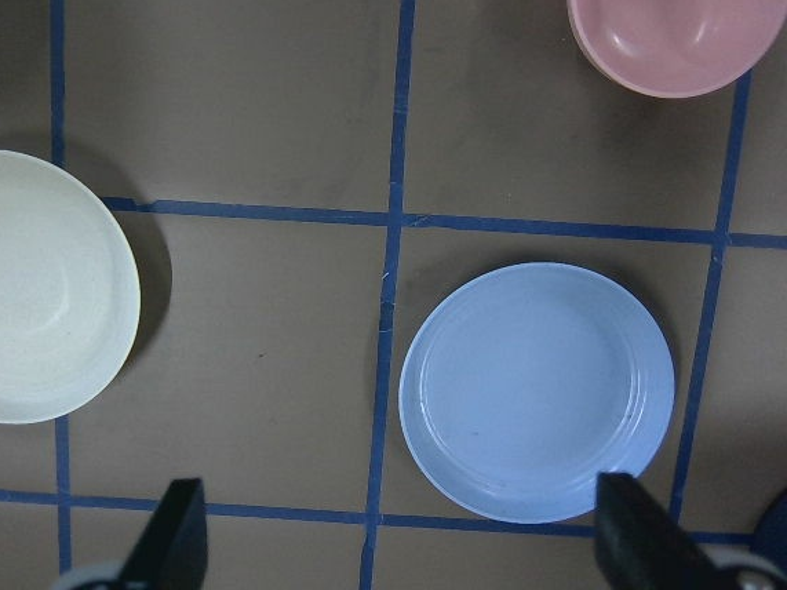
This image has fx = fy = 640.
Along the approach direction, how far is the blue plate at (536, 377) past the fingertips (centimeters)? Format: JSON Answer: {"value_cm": 32.2}
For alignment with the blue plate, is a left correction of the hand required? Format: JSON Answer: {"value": false}
